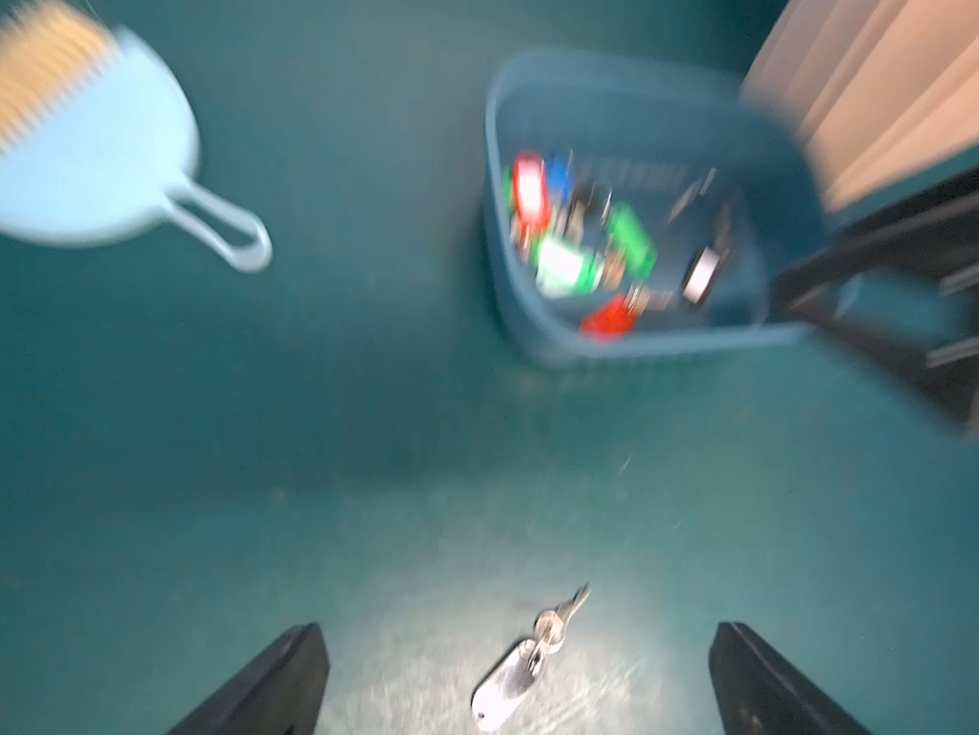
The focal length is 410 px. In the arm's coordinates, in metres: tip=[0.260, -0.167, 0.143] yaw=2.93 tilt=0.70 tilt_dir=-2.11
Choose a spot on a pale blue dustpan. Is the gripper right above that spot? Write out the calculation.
Pale blue dustpan: at (95, 174)
Spot straight below the gripper: (451, 535)
Error right in the image ≈ -0.191 m
Error up in the image ≈ 0.176 m
Image right, in the arm's axes = (cos(yaw), sin(yaw)) = (cos(2.93), sin(2.93)) = (-0.978, 0.210)
Image up, in the arm's axes = (-sin(yaw), cos(yaw)) = (-0.210, -0.978)
Move = error right × image right + error up × image up = -0.191 × (-0.978, 0.210) + 0.176 × (-0.210, -0.978) = (0.150, -0.212) m
Target = tip + move = (0.260, -0.167) + (0.150, -0.212) = (0.410, -0.379) m
Length of the move = √(0.150² + (-0.212)²) = 0.260 m
Lined up (within 0.02 m)? 0.260 ≥ 0.02, so no
